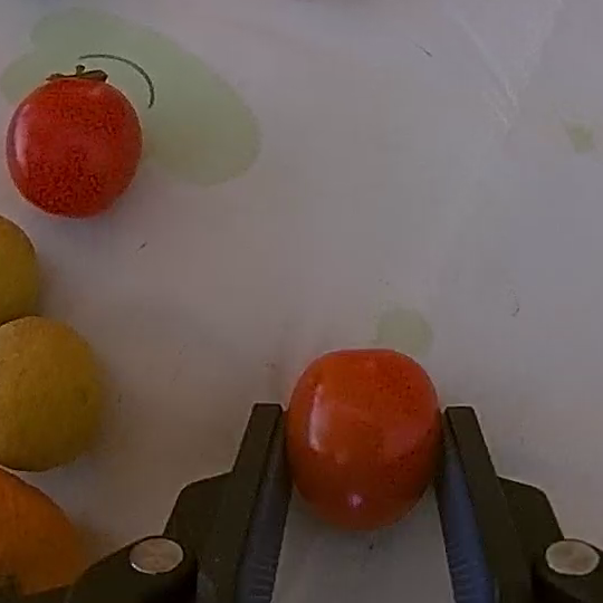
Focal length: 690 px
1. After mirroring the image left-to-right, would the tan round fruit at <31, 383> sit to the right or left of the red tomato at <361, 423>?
right
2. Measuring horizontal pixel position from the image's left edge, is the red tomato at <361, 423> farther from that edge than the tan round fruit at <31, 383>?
yes
